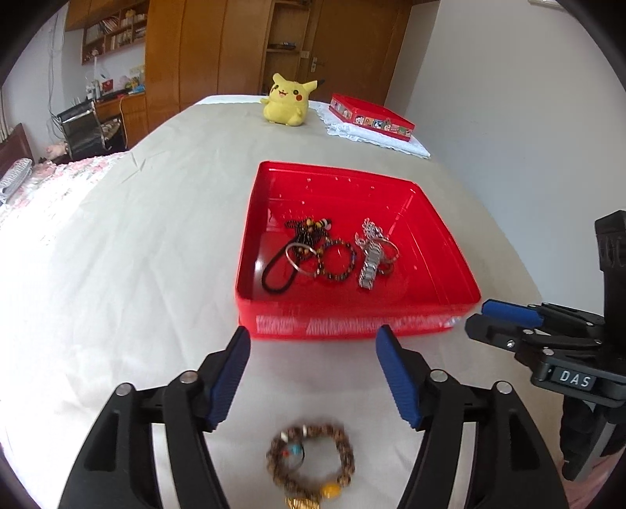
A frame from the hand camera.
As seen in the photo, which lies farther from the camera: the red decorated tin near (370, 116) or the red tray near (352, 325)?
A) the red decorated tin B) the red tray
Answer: A
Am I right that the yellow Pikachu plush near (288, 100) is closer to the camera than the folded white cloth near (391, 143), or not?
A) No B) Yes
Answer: B
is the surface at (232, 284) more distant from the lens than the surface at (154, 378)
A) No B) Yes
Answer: B
